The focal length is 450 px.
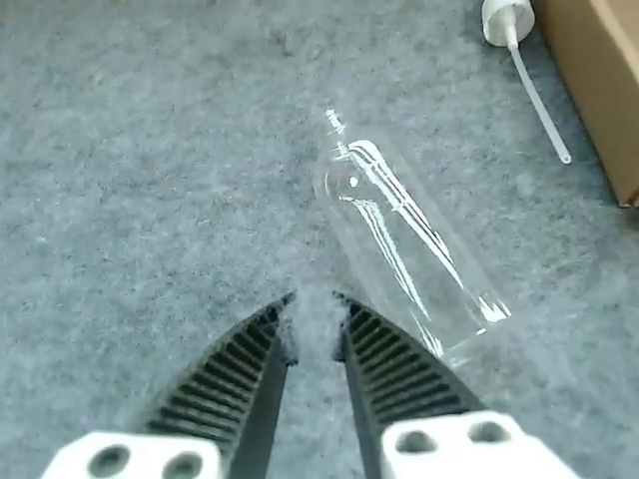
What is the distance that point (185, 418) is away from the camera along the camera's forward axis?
0.087 meters

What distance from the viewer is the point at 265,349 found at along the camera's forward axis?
111 mm

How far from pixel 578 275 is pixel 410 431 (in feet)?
0.437

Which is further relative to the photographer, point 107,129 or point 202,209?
point 107,129

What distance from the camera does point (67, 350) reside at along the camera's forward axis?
19.7 cm

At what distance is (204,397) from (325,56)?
0.657 ft

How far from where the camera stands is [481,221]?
193mm

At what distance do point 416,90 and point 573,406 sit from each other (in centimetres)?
15.3

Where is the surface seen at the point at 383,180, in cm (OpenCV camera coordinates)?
(3.0, -2.7, 20.8)

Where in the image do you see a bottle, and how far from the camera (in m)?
(400, 236), 0.196 m

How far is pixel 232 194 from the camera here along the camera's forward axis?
216mm

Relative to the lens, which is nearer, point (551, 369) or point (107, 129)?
point (551, 369)

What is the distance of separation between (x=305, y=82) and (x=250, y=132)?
4.0 centimetres

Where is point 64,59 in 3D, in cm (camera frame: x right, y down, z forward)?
(-15.5, -10.9, 27.5)

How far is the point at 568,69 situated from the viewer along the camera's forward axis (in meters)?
0.205

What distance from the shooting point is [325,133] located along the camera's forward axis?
220mm

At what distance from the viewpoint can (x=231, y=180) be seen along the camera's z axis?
219mm

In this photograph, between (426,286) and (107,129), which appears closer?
(426,286)
